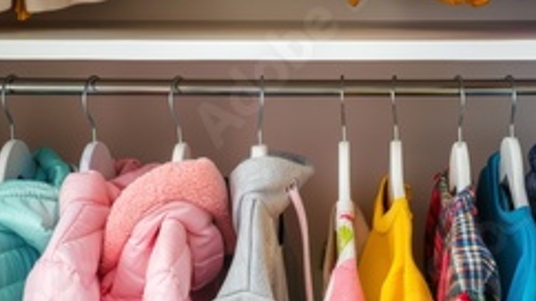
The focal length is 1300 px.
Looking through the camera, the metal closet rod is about 1.49 m away.
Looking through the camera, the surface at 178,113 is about 1.66 m away.
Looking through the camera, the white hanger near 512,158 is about 1.41 m away.
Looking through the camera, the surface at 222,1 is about 1.65 m away.
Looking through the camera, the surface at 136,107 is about 1.66 m away.
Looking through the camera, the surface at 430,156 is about 1.65 m away.
